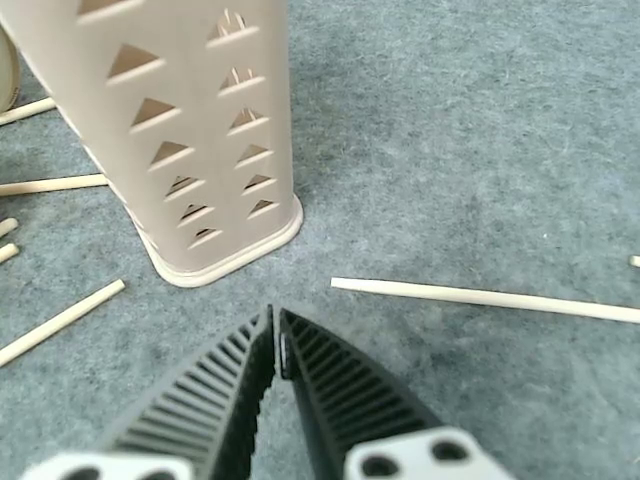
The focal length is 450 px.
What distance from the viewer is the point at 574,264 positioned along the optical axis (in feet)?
0.63

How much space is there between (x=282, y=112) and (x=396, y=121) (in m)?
0.10

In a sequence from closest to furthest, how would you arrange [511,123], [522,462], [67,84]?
[67,84], [522,462], [511,123]

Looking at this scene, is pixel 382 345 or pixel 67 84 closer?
pixel 67 84

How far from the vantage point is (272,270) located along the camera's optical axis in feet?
0.62

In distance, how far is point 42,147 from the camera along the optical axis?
0.22m

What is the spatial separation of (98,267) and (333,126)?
0.410ft

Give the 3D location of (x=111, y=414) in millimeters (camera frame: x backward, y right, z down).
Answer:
(-165, -72, 64)

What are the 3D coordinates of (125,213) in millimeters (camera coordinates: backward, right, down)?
(-204, -82, -10)

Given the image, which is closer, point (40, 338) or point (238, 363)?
point (238, 363)

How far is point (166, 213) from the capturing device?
14.7 cm

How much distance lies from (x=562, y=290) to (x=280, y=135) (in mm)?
131

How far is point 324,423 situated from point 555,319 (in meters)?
0.13

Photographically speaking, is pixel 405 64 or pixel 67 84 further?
pixel 405 64

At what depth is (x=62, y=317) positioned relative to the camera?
0.577 feet

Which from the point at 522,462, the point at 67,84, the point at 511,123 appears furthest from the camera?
the point at 511,123

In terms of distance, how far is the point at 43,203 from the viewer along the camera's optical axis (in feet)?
0.67

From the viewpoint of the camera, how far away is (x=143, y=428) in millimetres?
83

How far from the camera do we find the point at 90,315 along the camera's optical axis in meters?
0.18

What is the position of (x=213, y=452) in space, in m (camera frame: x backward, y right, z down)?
(-0.078, -0.017, 0.037)

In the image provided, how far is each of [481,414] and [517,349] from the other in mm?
29

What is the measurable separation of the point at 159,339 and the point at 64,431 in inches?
1.73

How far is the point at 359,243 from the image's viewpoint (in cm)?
19.6
